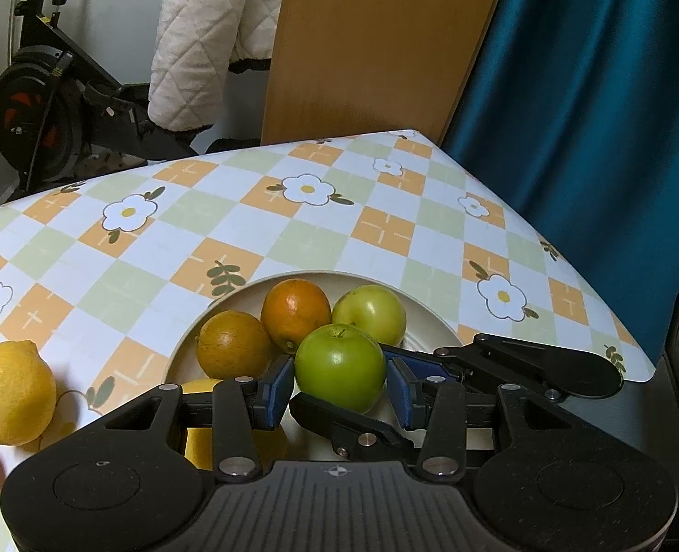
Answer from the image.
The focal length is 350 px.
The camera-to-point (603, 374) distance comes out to 13 cm.
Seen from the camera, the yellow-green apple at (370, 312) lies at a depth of 20 cm.
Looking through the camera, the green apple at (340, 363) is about 14 cm away.
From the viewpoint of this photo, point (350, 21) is 41 cm away.
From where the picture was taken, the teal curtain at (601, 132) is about 35 cm away.
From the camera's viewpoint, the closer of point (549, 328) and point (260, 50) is point (549, 328).
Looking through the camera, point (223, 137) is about 105 cm away.
